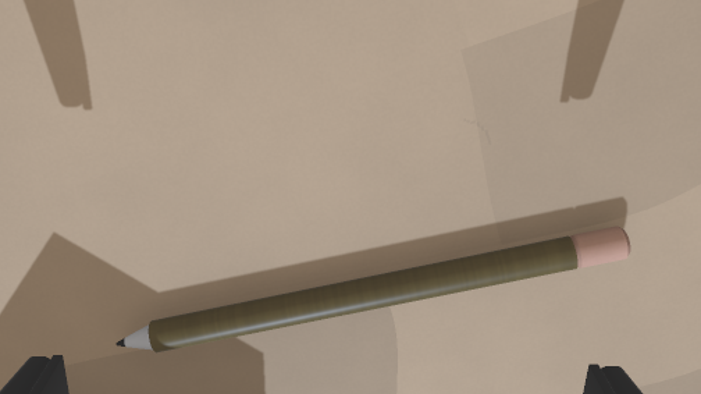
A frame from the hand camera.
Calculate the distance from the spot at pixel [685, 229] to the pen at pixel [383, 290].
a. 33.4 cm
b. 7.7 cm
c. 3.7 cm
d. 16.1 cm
b. 7.7 cm
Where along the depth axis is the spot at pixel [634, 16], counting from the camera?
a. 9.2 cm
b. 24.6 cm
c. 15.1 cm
c. 15.1 cm
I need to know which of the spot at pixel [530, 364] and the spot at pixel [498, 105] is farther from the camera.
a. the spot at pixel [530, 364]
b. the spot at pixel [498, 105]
a. the spot at pixel [530, 364]
